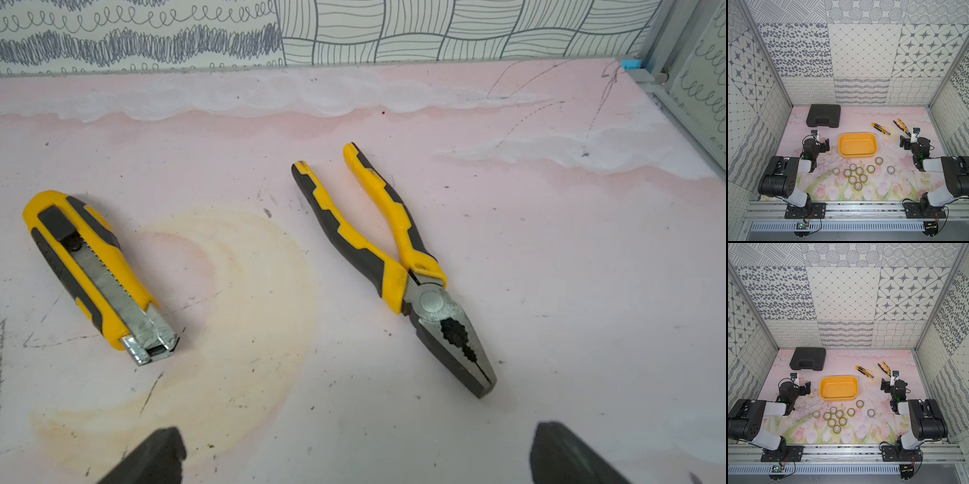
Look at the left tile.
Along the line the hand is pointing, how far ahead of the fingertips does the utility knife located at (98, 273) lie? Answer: around 11.4 cm
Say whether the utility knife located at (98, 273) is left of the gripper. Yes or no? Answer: yes
